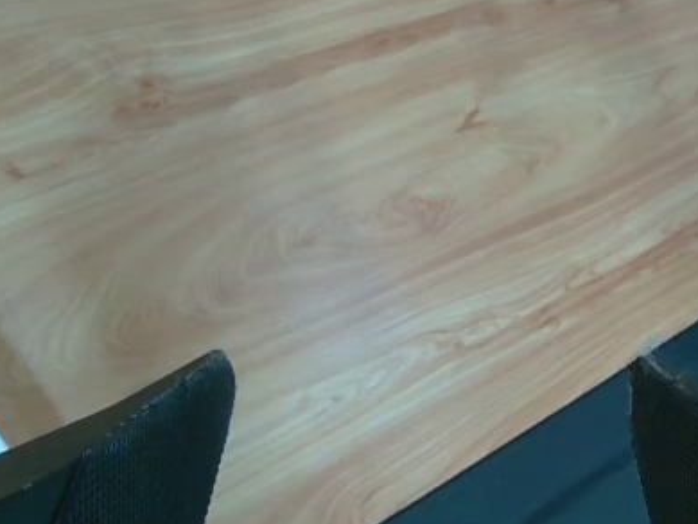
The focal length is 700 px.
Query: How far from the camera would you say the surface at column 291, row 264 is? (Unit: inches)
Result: 15.9 in
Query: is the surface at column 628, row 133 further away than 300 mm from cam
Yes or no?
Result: yes
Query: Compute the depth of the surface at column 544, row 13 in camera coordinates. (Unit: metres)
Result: 0.472 m
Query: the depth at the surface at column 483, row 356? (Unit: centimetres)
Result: 44.5 cm
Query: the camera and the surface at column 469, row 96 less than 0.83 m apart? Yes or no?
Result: yes
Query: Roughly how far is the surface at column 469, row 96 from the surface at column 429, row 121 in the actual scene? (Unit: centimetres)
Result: 3.4 cm
